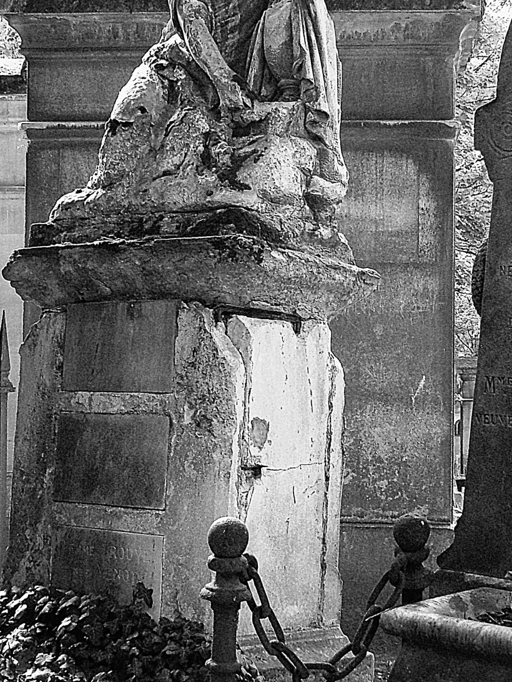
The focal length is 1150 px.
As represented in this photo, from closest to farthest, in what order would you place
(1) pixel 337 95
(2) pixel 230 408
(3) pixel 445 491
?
(2) pixel 230 408 → (1) pixel 337 95 → (3) pixel 445 491

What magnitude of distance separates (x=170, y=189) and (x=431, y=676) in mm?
2573

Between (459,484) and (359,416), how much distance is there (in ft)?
16.1

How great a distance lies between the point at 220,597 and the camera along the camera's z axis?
385 cm

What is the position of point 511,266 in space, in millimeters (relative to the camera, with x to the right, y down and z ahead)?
(1027, -299, 4590)

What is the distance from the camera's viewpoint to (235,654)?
392cm

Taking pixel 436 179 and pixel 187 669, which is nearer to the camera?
pixel 187 669

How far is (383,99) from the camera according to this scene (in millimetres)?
8482

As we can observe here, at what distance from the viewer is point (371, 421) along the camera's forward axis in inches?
327

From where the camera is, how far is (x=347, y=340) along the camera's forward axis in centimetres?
838

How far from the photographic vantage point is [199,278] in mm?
5040

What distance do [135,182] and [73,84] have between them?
11.6ft

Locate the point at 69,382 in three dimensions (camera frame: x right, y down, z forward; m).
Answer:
(-0.90, 0.20, 5.56)

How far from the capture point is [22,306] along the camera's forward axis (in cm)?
982

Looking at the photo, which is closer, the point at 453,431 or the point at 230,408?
the point at 230,408

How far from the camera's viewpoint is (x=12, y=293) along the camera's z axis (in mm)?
9805

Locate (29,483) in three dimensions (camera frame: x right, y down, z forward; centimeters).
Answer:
(-111, 69, 569)

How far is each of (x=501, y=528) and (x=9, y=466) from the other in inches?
237

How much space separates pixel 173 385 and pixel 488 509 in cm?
146

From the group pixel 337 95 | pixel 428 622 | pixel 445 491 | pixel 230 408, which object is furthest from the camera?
pixel 445 491

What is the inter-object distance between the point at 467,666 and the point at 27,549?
243 cm

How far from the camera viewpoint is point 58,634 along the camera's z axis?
5110 millimetres
